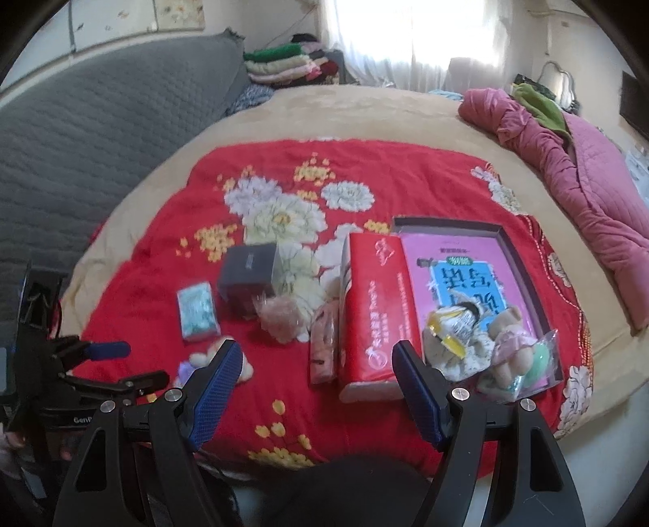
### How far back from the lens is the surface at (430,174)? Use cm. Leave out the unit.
52.5

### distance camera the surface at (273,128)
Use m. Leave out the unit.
0.812

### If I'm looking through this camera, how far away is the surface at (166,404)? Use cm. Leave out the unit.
6.8

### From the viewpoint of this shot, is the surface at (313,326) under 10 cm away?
no

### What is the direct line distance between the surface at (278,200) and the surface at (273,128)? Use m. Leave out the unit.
0.515

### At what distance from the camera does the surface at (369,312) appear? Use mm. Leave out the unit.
232

